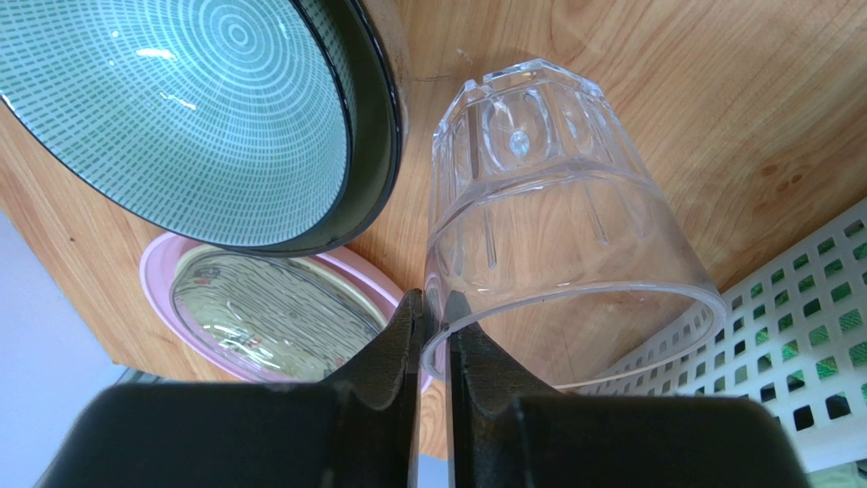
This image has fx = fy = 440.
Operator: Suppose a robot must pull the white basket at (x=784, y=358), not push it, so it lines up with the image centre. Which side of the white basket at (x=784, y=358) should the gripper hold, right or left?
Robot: left
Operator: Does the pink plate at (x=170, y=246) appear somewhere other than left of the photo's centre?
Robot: no
